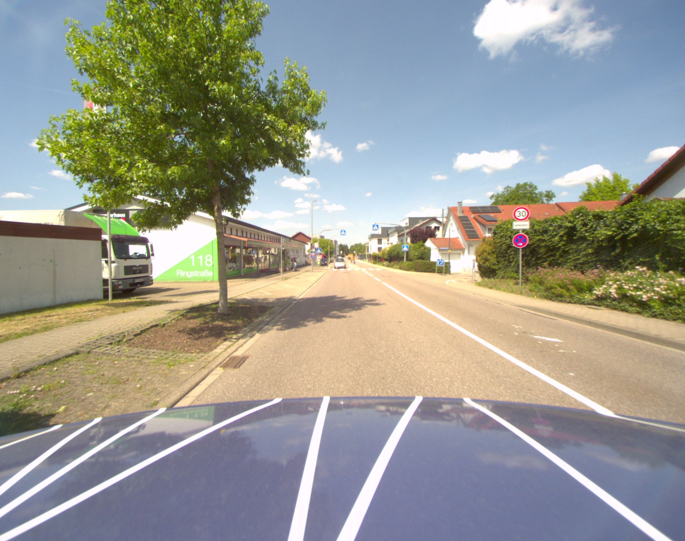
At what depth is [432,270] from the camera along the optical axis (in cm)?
2941

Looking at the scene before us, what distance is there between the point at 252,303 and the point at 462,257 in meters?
28.5

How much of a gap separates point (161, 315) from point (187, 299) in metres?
3.37

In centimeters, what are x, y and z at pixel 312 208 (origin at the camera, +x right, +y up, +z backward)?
(-359, 722, -3122)

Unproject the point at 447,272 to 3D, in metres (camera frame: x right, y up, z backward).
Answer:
(10.37, -0.14, -28.20)

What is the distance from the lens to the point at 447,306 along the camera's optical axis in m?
9.75

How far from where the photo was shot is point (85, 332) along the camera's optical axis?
18.0 feet

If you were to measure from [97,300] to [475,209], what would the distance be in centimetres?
3833

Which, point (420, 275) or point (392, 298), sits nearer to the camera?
point (392, 298)

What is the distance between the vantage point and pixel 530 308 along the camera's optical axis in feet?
31.6

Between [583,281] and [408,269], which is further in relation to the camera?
[408,269]

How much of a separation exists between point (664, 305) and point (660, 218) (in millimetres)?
2611

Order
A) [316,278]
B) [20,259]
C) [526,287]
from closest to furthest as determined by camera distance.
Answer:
[20,259] < [526,287] < [316,278]

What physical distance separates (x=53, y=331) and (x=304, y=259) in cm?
5431

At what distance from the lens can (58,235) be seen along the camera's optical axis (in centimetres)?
750

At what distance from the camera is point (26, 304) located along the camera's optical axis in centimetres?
675

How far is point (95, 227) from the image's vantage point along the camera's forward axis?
10942 millimetres

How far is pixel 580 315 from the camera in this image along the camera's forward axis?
8.10m

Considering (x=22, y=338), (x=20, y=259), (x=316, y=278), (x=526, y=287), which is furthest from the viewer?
(x=316, y=278)

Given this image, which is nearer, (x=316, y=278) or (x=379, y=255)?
(x=316, y=278)

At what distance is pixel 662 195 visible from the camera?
511 inches

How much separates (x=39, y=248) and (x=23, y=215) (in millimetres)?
4779

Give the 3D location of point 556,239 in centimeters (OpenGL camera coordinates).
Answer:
(847, 125, -1138)
